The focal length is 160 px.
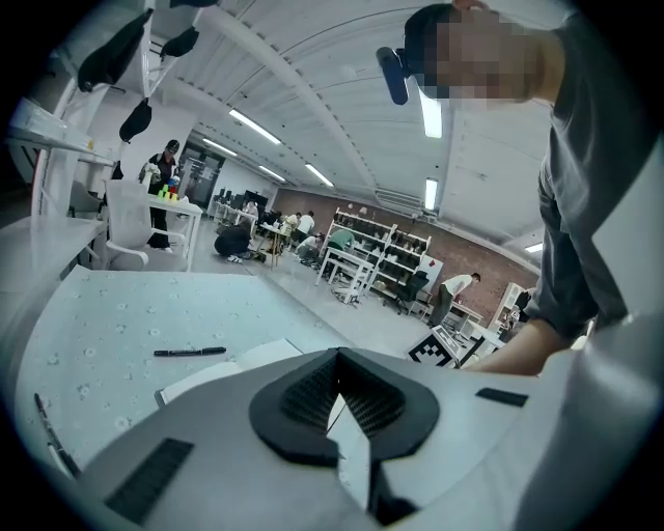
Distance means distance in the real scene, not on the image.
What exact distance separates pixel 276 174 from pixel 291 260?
3.052 meters

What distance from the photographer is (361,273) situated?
9.450ft

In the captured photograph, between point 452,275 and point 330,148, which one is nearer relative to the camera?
point 330,148

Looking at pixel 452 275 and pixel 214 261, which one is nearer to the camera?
pixel 214 261

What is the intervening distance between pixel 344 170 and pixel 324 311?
364.6 centimetres

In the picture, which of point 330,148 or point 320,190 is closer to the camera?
point 330,148

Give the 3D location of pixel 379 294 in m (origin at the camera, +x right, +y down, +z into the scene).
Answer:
(1.221, 0.704, 4.193)

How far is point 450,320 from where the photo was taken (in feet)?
11.593

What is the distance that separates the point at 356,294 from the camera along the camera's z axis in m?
2.961

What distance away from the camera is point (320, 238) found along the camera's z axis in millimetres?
4742

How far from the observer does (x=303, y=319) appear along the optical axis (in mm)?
496

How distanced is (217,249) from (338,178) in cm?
391.0

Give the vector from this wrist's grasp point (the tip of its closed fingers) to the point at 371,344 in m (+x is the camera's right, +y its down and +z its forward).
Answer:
(0.458, 0.906, 1.721)

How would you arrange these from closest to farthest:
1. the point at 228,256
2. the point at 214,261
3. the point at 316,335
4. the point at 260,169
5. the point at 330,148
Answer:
the point at 316,335 → the point at 214,261 → the point at 228,256 → the point at 330,148 → the point at 260,169

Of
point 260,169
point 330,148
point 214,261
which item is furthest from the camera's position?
point 260,169

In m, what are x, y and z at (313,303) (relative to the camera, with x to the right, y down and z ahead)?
(-0.313, 0.528, 2.323)

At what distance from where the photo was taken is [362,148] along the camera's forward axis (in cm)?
269.0

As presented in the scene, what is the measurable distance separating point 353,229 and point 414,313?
2.871 m

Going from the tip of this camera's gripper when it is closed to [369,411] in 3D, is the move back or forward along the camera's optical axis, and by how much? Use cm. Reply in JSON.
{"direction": "back", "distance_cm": 4.6}

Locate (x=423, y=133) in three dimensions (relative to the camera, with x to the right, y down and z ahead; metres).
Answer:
(1.275, -1.940, 1.654)

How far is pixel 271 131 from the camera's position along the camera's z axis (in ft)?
9.360

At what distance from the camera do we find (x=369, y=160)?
2.996 m

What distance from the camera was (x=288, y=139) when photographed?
3.067m

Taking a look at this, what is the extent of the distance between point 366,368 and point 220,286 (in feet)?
1.835

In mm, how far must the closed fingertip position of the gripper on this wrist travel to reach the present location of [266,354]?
283

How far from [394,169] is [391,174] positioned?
0.259 m

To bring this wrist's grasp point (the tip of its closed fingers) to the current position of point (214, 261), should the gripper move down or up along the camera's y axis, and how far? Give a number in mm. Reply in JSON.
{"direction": "up", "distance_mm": 155}
